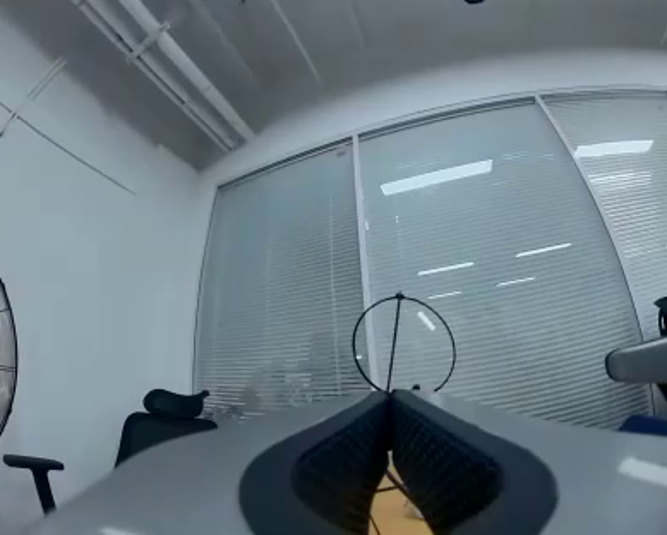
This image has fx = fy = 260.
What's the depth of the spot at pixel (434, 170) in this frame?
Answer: approx. 117.1 centimetres
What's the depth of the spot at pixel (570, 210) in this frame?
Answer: approx. 82.1 centimetres
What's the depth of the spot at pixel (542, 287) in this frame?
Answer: approx. 80.0 centimetres
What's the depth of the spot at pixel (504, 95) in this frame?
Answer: approx. 111.1 centimetres
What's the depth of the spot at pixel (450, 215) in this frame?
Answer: approx. 106.6 centimetres
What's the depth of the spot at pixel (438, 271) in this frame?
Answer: approx. 101.3 centimetres
